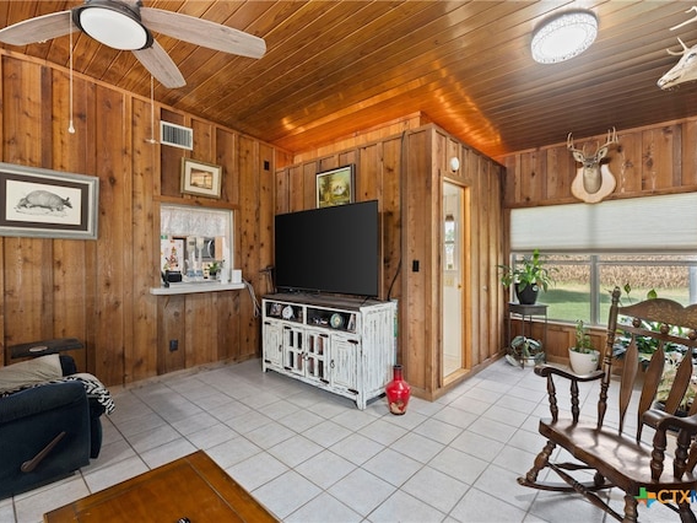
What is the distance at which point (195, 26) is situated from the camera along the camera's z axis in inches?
67.6

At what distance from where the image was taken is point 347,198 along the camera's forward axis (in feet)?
12.3

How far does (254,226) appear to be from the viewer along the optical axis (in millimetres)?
4444

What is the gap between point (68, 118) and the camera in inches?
118

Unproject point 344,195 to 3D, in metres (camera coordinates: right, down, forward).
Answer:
(-0.05, -0.75, 3.78)

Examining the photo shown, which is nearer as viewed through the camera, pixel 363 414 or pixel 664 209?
pixel 363 414

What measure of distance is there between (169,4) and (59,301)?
262 cm

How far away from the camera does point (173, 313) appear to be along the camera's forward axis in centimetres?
369

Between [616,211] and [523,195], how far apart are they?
3.43ft

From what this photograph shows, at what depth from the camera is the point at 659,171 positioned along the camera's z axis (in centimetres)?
364

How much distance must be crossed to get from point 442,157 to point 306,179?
177cm

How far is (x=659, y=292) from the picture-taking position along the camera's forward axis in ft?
12.3

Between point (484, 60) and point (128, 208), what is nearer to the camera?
point (484, 60)

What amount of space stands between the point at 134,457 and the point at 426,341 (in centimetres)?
245

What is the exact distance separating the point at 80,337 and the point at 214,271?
4.76 feet

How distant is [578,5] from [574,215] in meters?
2.83

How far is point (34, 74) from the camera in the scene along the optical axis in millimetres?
2826

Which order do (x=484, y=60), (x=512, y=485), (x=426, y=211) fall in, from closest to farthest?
(x=512, y=485), (x=484, y=60), (x=426, y=211)

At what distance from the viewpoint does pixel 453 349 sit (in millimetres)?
4419

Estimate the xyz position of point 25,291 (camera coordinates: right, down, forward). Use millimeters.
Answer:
(-2742, 255, 2794)

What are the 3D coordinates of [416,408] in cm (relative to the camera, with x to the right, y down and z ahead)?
(62, 133, 300)

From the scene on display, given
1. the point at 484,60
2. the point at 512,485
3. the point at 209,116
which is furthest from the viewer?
the point at 209,116

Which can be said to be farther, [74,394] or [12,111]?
[12,111]
